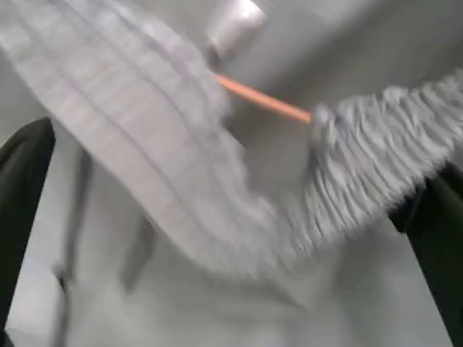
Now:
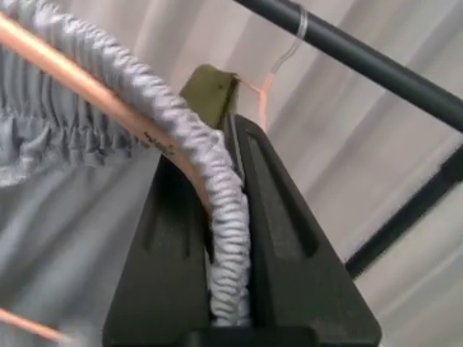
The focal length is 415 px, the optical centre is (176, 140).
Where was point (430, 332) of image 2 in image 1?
out of view
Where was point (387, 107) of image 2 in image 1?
out of view
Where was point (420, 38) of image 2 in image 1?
out of view
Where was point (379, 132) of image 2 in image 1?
out of view
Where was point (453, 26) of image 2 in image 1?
out of view
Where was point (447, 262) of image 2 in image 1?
out of view
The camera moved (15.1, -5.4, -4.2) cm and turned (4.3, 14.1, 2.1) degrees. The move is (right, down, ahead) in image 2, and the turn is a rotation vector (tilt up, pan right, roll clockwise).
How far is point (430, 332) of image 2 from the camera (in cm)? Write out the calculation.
Match in image 1: out of view, so can't triangulate
Depth by eye ~ 125.0 cm
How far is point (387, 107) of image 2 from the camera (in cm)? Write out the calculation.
Match in image 1: out of view, so can't triangulate
Depth by eye ~ 102.7 cm
